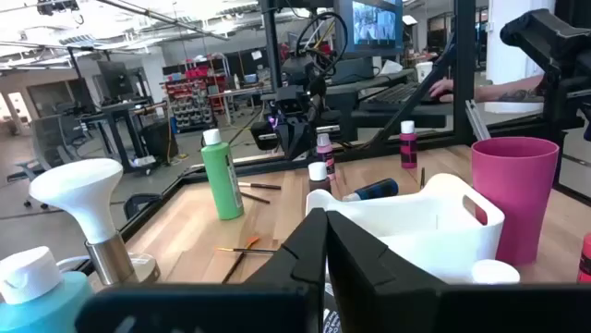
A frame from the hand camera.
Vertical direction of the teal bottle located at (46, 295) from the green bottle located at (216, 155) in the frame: down
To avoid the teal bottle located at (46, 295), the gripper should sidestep right.
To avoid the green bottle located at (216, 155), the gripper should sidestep right.
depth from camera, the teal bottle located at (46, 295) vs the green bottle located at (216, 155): closer
